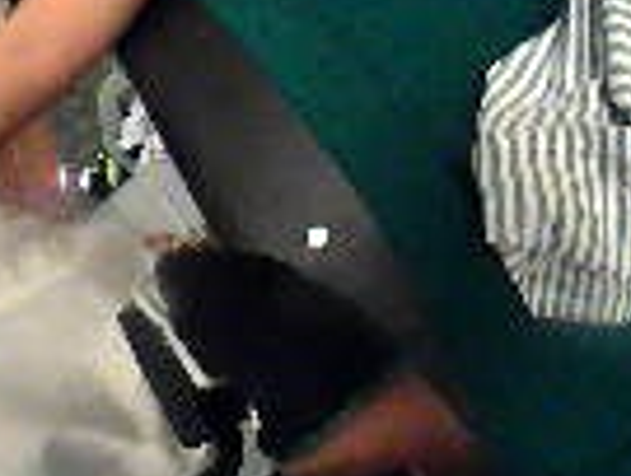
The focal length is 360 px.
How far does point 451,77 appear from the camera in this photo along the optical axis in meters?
0.242

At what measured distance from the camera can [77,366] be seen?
26.4 cm

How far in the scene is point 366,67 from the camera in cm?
25.1

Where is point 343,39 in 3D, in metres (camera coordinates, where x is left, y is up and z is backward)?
(-0.030, 0.145, -0.256)

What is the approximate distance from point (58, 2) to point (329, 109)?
0.787 feet

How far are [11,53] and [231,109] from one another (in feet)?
0.675

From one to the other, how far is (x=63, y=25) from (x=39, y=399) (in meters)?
0.318

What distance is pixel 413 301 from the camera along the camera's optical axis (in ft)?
0.768

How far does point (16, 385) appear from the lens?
0.675 ft

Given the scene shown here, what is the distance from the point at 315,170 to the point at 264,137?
44mm

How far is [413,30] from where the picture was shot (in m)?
0.250

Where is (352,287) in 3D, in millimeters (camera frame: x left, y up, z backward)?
(-24, -30, -239)

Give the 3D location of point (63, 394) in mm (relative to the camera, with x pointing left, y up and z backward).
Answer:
(188, -141, -240)

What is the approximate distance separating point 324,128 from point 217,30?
0.418 feet

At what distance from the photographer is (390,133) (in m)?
0.245

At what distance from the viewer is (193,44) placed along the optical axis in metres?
0.266

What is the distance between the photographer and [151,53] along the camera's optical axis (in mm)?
276

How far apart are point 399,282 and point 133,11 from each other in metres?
0.302
